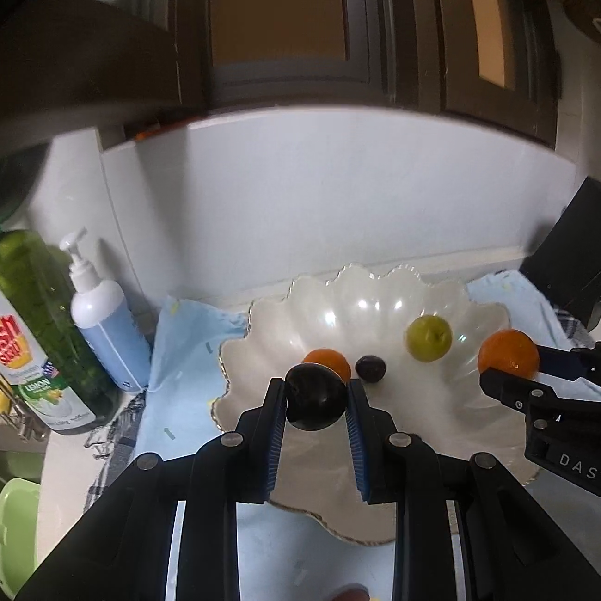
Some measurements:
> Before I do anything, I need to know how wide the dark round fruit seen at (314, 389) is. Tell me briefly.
Just about 25 mm.
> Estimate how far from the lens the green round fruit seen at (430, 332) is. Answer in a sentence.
It's 262 mm away.
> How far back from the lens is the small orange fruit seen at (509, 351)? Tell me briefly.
148 mm from the camera.
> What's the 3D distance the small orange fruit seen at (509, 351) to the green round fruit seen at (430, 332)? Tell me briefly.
115 mm or so.
